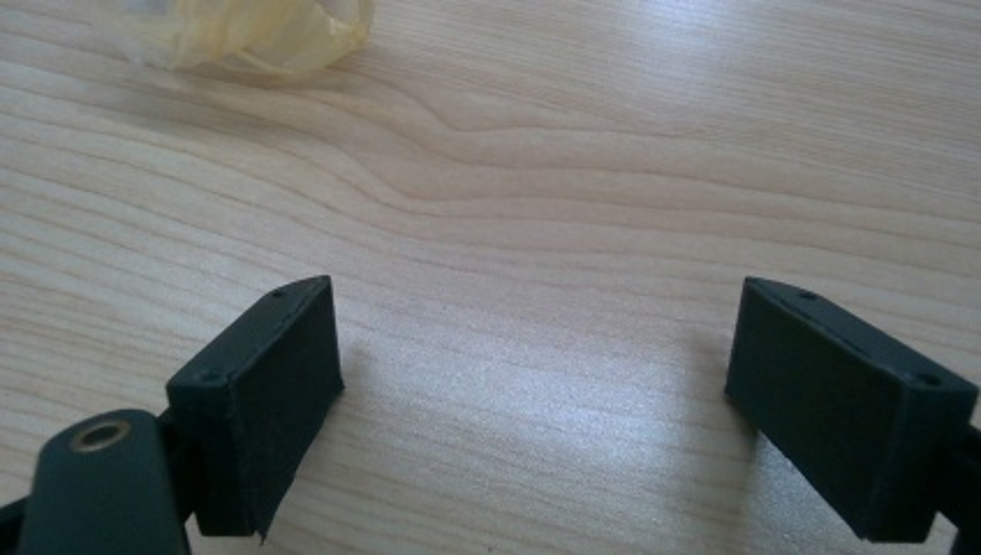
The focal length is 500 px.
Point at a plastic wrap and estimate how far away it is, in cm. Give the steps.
Location: (276, 38)
Endpoints: (107, 37), (366, 37)
Size in pixels = 366 - 107 = 259 px
Actual size ≈ 7.8 cm
Distance from the camera = focal length · actual size / size in pixels = 500 · 7.8 / 259 = 15.1 cm
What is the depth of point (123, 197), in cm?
12.6
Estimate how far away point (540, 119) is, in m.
0.138
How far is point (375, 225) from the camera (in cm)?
12.2
